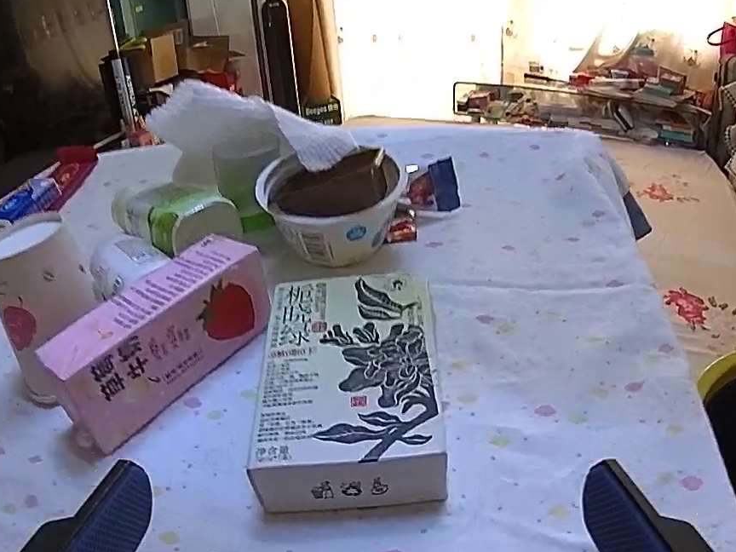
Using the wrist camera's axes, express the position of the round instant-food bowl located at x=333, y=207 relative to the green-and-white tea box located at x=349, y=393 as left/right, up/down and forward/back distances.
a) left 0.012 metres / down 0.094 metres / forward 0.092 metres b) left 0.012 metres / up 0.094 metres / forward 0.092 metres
b

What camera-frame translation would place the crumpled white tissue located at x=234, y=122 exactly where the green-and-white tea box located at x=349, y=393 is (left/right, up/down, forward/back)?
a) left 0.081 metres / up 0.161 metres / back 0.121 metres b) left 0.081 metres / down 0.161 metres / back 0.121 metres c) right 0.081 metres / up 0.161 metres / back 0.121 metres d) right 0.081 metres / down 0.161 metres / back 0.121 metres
d

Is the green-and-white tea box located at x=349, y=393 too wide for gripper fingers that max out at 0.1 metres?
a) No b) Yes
a

